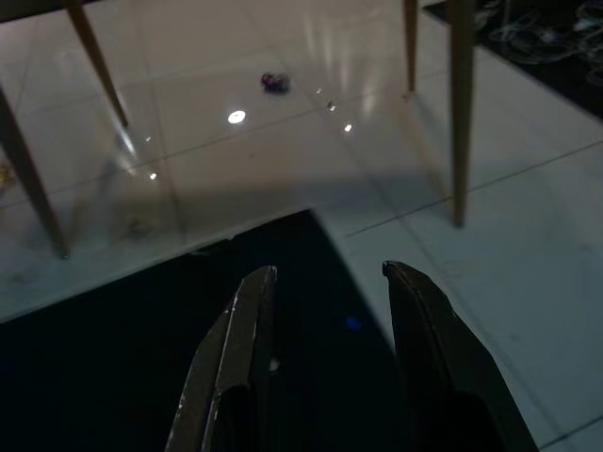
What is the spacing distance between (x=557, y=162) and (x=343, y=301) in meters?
0.73

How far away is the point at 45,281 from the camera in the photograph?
96.3 cm

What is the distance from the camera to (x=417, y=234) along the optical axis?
0.95m

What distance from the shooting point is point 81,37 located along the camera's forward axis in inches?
41.46

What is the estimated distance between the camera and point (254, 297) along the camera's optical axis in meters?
0.09

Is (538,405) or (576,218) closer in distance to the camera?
(538,405)

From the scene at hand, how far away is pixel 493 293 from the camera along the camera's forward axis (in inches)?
33.14

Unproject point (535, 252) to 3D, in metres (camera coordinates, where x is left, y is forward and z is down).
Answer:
(-0.546, 0.892, 0.075)

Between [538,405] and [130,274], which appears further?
[130,274]

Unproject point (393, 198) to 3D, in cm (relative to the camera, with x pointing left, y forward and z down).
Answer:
(-24.8, 103.6, -6.0)

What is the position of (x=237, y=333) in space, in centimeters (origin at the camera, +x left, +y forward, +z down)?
(1.3, 7.7, 2.3)

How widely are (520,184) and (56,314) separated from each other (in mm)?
1206

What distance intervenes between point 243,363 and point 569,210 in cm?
111.5

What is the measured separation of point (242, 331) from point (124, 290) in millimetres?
949

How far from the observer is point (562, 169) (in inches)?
41.09

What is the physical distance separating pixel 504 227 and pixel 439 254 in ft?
0.61

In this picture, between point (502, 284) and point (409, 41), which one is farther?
point (409, 41)

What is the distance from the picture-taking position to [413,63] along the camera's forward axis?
1.25 metres

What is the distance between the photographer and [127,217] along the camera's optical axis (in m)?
1.08

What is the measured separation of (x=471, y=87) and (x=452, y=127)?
8.7cm

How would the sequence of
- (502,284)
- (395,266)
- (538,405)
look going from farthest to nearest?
(502,284) → (538,405) → (395,266)

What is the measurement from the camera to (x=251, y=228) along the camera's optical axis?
3.315 feet

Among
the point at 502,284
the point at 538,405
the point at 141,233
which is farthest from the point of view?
the point at 141,233
